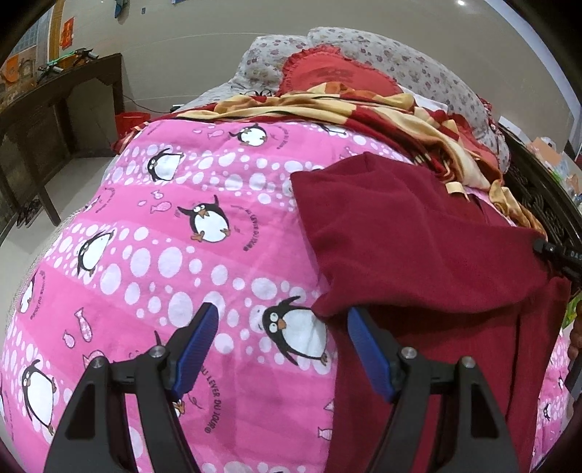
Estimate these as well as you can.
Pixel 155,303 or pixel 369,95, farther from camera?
pixel 369,95
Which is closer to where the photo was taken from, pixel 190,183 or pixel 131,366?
pixel 131,366
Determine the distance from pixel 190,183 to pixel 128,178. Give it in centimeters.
12 cm
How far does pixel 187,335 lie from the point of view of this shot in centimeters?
8 cm
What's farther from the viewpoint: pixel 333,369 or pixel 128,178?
pixel 128,178
